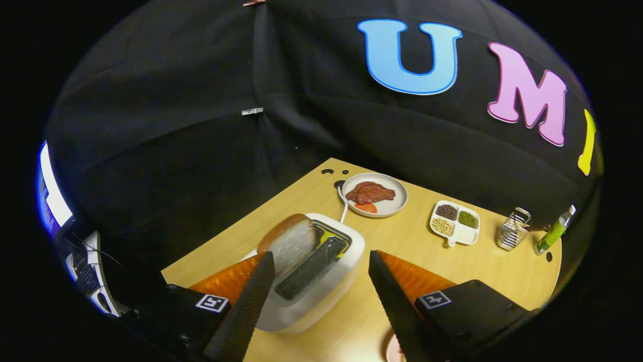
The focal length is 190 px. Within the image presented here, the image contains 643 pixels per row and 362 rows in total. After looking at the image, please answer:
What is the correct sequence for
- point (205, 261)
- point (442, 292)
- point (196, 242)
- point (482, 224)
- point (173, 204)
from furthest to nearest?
point (196, 242), point (173, 204), point (482, 224), point (205, 261), point (442, 292)

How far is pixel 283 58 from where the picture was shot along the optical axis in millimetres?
639

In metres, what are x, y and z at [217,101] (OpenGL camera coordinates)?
(-0.388, 0.337, -0.588)

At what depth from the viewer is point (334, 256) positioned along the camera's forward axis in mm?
222

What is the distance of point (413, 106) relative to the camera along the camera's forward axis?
0.510 metres

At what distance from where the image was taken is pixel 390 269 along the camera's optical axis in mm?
109

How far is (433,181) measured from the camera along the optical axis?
1.961 ft

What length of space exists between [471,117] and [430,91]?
0.152m

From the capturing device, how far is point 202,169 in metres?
0.652

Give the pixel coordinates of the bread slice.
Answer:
(290, 243)

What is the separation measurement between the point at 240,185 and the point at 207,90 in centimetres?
48.6

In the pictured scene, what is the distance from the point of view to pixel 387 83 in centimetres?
51.2

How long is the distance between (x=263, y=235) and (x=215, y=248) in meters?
0.144

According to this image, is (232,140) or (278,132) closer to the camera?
(232,140)

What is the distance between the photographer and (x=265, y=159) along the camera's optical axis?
2.823ft

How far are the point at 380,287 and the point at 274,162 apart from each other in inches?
33.65

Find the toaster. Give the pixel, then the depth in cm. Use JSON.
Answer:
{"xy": [318, 272], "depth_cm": 20.0}

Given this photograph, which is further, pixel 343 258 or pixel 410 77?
pixel 410 77

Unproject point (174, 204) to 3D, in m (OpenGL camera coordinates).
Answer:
(-0.578, -0.107, -0.598)
